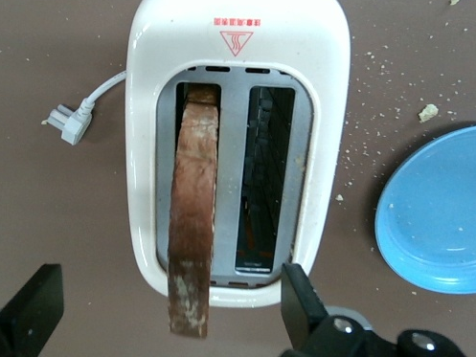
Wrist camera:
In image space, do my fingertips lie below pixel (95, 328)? No.
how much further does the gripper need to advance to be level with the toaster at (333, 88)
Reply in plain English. Measured along the approach axis, the fingertips are short of the toaster at (333, 88) by 4.6 cm.
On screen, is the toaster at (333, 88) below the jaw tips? No.
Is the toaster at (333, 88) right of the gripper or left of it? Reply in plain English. Relative to my fingers, the toaster at (333, 88) is on my right.
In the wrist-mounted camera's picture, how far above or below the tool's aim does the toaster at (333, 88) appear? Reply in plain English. The up/down offset of the toaster at (333, 88) from the tool axis, in the gripper frame, is 8.2 cm up.
